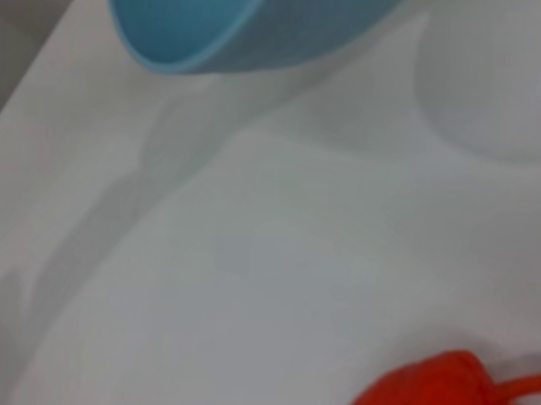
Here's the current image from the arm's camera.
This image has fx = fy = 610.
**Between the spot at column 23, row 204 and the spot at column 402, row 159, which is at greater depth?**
the spot at column 23, row 204

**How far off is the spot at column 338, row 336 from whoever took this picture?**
30.3 cm

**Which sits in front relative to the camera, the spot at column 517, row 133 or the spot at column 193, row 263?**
the spot at column 517, row 133

